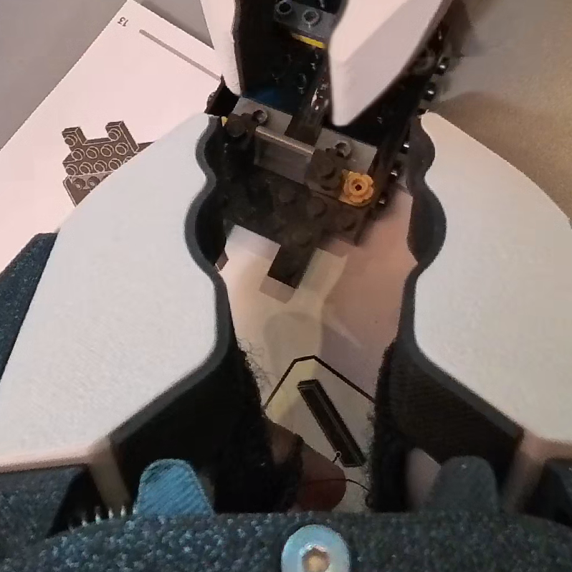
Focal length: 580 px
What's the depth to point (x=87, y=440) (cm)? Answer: 7.0 cm.
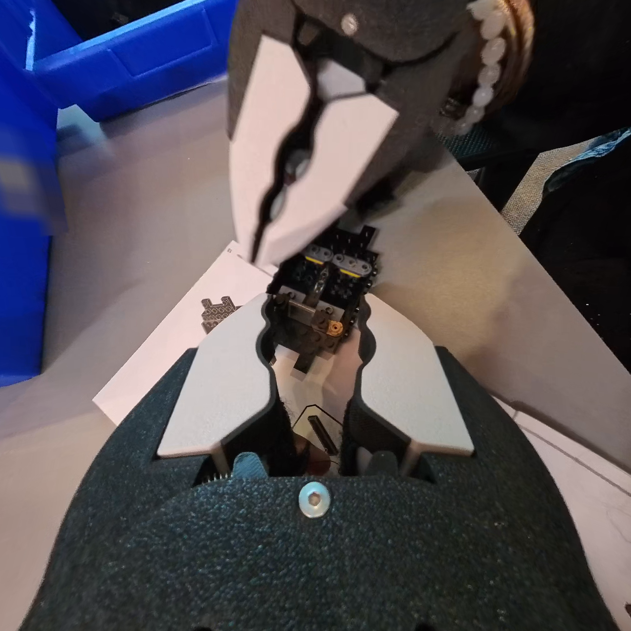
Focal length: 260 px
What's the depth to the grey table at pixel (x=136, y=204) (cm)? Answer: 20.9 cm.
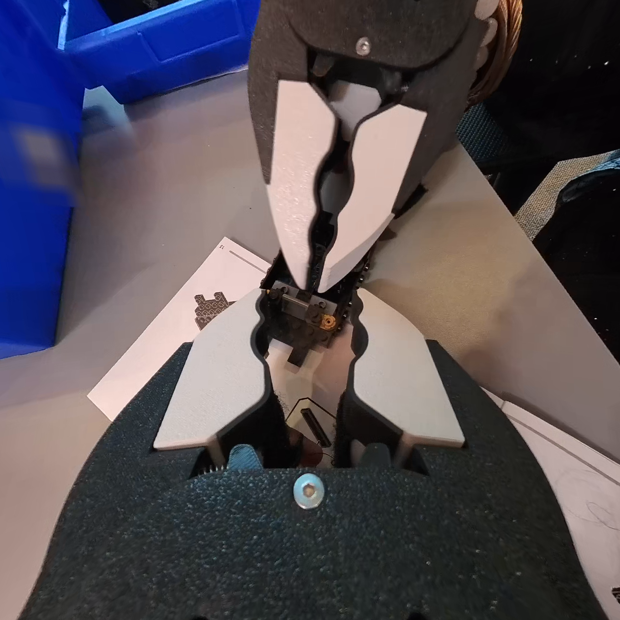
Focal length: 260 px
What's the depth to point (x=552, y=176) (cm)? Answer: 101.4 cm.
